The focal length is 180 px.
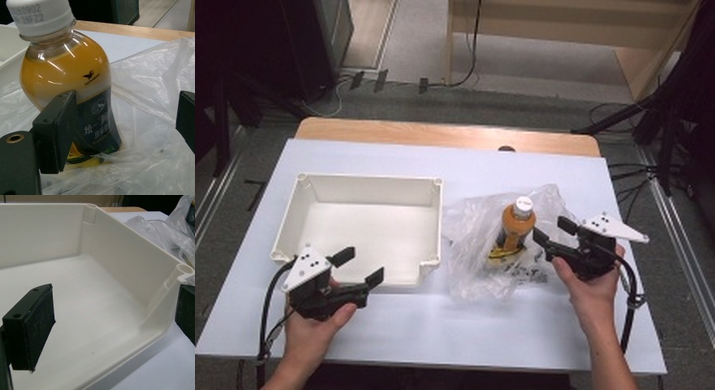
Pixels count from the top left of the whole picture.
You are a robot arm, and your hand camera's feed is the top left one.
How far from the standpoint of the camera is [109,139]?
154mm

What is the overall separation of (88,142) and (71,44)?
78 mm

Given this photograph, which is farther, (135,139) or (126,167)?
(135,139)

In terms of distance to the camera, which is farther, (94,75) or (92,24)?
(92,24)

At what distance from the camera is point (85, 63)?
0.102m

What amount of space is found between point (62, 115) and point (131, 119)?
152 mm

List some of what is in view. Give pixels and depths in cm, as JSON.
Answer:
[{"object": "dark label", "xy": [98, 125], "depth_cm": 13.5}]

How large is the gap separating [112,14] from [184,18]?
3.186ft

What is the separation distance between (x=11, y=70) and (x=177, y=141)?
0.225 metres

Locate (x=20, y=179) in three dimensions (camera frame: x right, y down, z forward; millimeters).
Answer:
(-21, 22, 50)

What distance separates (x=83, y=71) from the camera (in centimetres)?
10.2

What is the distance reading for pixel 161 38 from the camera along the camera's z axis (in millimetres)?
400

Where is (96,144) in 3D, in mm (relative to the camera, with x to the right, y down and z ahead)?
(0, 40, 148)

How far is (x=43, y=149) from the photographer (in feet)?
0.230

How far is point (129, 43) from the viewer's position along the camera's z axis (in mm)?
376

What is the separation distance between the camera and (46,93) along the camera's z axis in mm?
105

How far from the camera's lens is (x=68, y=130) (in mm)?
82

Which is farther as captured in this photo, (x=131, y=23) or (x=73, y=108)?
(x=131, y=23)
